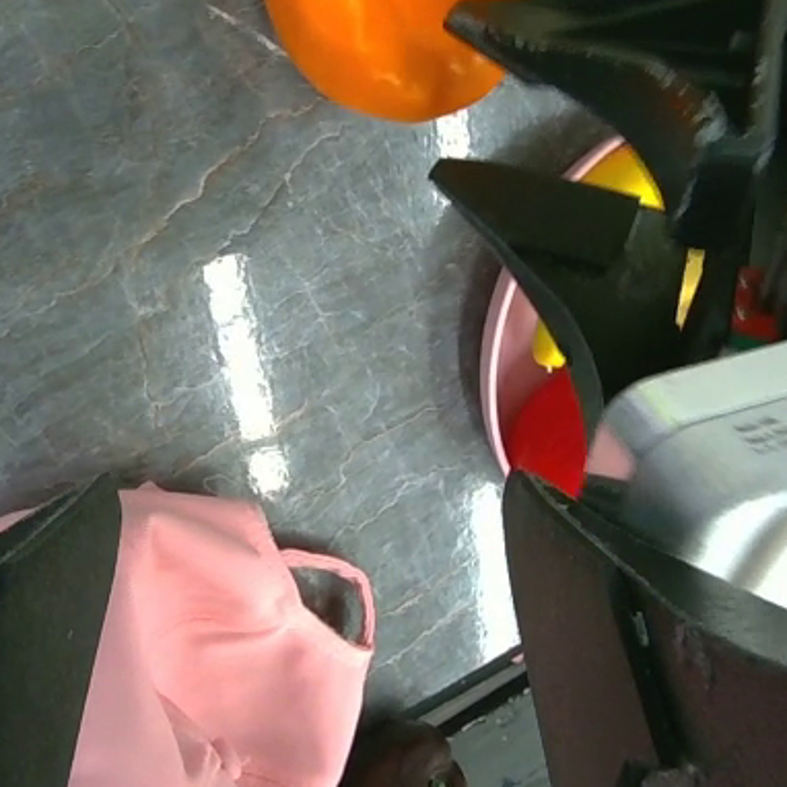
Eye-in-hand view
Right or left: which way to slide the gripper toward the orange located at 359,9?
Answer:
right
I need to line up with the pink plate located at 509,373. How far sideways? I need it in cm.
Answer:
right 8.4
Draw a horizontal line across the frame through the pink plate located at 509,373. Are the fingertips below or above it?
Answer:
below
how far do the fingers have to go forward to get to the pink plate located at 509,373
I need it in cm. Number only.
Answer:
14.6
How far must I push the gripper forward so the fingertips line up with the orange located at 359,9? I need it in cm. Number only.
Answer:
14.8
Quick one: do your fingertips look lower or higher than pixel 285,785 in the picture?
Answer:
higher
